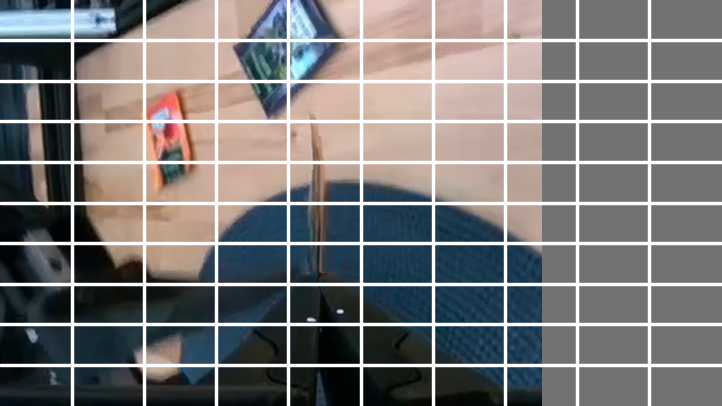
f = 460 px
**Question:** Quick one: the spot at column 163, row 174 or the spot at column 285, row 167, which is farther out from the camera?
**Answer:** The farther one is the spot at column 163, row 174.

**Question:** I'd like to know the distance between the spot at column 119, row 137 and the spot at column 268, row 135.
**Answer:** 0.227 m or so.

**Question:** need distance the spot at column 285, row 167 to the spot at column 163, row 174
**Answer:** Looks like 0.153 m.

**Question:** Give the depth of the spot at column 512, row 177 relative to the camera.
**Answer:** I'd estimate 0.217 m.

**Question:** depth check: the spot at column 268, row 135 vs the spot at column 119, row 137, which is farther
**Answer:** The spot at column 119, row 137 lies farther out.

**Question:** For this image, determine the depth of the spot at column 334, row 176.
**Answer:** It's 0.292 m away.

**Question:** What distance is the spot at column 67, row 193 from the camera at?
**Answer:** Roughly 0.560 m.

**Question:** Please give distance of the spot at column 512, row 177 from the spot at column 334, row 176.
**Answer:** Approximately 0.106 m.

